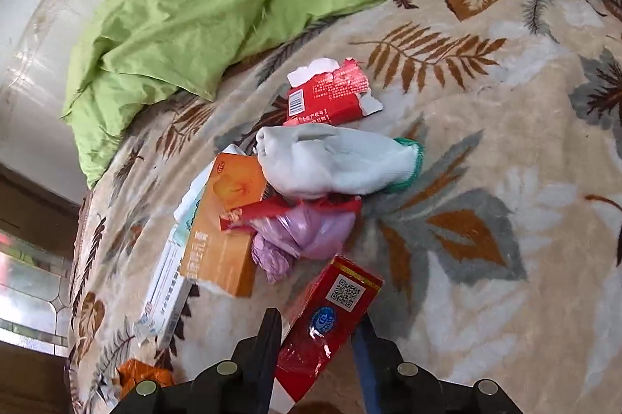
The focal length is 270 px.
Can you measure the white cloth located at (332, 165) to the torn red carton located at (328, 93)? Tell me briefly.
0.118 m or so.
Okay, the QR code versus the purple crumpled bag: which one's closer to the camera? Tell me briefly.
Closer: the QR code
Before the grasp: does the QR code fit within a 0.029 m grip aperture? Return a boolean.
true
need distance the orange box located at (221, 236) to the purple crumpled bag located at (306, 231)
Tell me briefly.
My estimate is 0.069 m.
